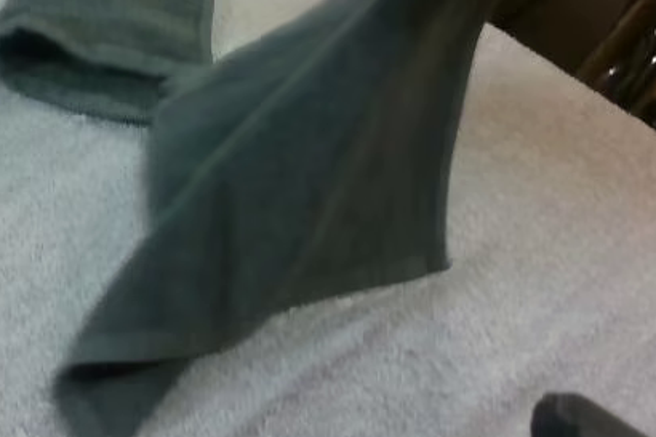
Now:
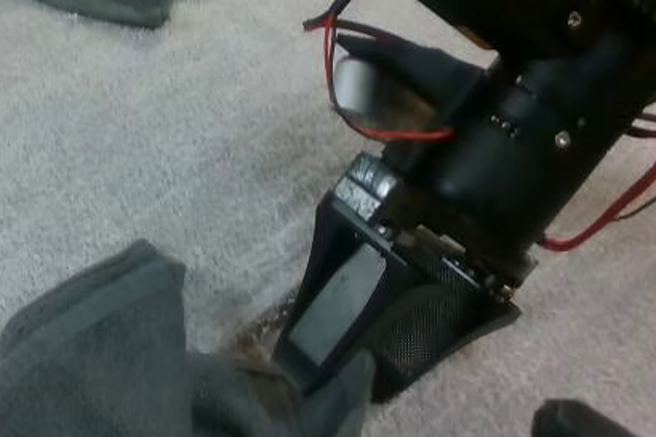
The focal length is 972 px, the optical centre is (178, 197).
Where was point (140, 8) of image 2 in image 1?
[144, 107]
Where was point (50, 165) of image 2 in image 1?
[61, 263]
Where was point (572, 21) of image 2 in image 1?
moved
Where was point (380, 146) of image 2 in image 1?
hidden
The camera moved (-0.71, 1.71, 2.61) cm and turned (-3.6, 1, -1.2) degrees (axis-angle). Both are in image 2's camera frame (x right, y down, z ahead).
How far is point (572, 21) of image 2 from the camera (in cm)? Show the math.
Same point in image 1: it moved, so can't triangulate
Estimated depth ≈ 31.3 cm
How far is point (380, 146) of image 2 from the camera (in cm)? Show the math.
Same point in image 1: hidden, so can't triangulate
Estimated depth ≈ 51.4 cm
